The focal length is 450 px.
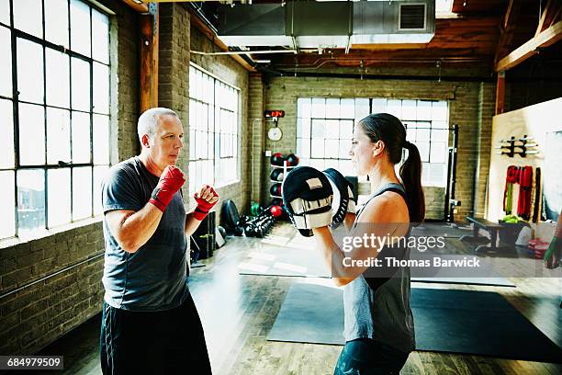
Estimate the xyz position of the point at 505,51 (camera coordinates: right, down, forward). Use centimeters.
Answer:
(454, -276, 916)

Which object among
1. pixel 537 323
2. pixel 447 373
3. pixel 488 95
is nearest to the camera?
pixel 447 373

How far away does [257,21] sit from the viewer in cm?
579

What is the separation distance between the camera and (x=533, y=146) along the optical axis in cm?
748

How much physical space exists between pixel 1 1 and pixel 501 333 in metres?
4.71

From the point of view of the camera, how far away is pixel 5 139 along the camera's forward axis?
3.14 metres

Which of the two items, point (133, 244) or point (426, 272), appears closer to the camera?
point (133, 244)

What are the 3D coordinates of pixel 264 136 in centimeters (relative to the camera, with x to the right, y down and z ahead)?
(-40, -120, 1070)

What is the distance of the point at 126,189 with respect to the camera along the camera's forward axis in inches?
76.8

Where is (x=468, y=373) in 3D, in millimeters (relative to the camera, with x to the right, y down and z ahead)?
(1348, 1335, 3252)

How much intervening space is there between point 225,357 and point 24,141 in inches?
86.6

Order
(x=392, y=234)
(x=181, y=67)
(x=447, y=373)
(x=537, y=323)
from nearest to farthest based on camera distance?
(x=392, y=234), (x=447, y=373), (x=537, y=323), (x=181, y=67)

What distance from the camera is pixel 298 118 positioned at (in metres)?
10.7

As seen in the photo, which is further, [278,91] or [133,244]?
[278,91]

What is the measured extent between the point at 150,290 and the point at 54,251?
195cm

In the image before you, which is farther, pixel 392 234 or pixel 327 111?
pixel 327 111

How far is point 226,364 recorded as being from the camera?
334 cm

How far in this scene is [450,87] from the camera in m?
10.2

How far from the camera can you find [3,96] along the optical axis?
3.09 metres

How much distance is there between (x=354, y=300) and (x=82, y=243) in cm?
309

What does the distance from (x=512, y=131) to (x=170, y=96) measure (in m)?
6.49

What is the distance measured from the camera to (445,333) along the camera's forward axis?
156 inches

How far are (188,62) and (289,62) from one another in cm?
498
